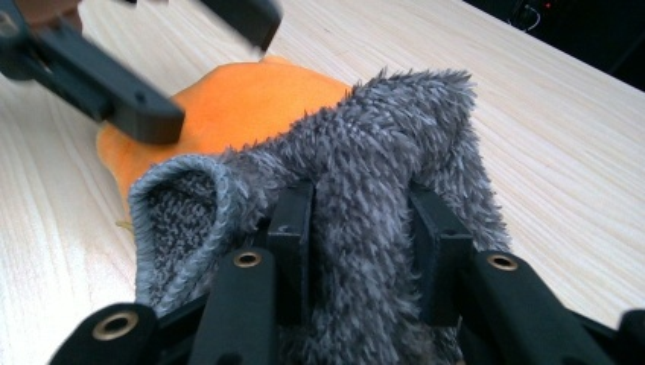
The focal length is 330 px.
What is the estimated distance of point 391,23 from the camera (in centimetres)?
39.7

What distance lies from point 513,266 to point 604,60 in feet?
5.858

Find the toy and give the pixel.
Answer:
(236, 104)

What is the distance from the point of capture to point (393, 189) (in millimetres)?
85

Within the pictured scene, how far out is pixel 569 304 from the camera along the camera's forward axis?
0.615 feet

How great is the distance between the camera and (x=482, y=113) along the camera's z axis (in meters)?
0.299

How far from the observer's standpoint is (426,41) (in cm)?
37.8

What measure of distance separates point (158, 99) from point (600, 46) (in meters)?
1.836

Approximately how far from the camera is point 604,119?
0.322m

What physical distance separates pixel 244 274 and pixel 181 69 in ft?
0.882

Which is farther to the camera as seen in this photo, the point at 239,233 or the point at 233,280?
the point at 239,233

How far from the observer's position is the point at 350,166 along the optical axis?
8.6 centimetres

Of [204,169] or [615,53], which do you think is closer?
[204,169]

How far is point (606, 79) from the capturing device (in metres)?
0.381

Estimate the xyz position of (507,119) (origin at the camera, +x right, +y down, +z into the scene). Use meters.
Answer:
(0.168, -0.057, 0.299)

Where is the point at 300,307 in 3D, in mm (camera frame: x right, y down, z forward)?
(-5, 28, 73)

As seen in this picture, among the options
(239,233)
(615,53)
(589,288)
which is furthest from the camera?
(615,53)
